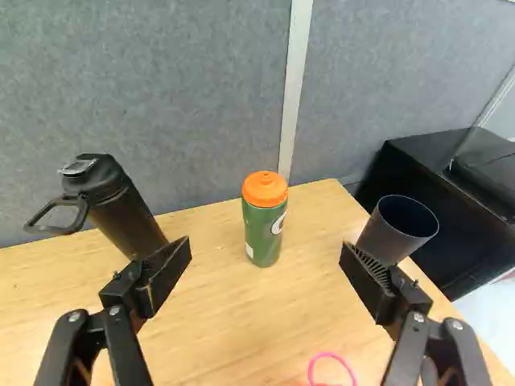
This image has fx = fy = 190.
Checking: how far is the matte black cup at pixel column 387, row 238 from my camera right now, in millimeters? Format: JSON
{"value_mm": 299}
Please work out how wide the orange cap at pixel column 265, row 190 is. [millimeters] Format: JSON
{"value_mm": 68}
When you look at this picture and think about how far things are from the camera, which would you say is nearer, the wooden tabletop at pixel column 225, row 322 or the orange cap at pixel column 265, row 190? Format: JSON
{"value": "orange cap"}
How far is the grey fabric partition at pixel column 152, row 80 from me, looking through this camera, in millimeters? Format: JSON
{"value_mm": 337}
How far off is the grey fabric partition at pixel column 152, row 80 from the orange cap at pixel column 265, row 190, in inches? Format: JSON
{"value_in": 11.4}
